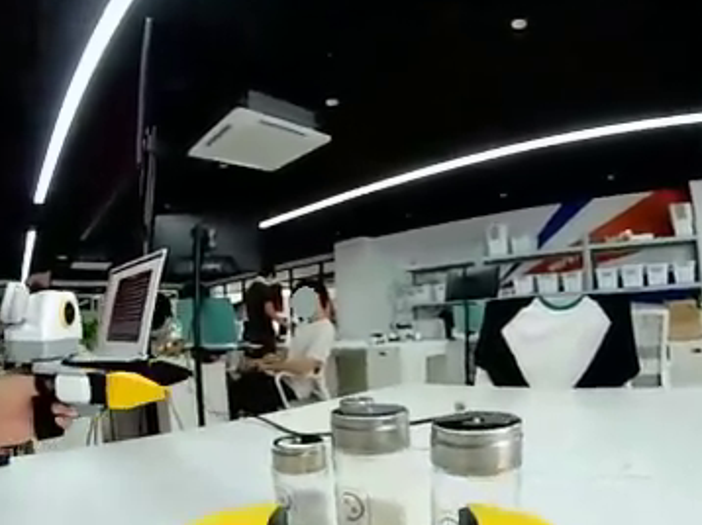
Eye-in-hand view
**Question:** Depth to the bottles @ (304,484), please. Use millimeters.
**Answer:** 291 mm

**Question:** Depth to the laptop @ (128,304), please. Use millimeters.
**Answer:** 882 mm

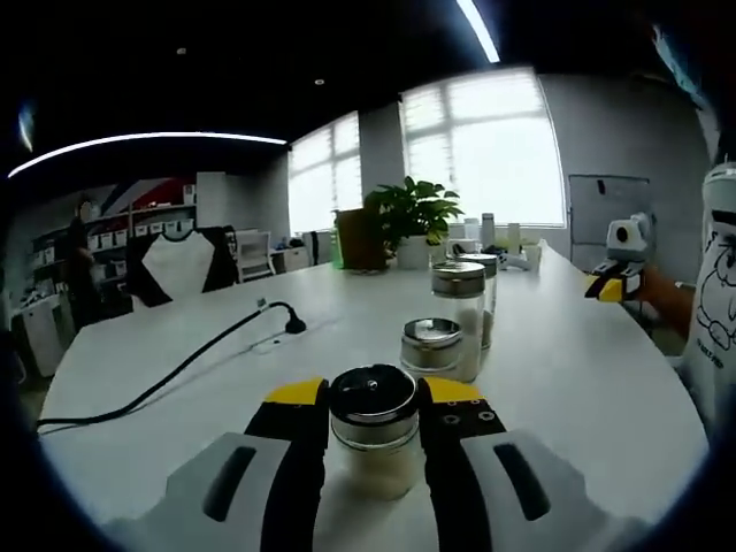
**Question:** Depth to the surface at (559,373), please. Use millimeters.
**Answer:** 201 mm

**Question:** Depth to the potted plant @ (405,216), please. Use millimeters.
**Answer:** 914 mm

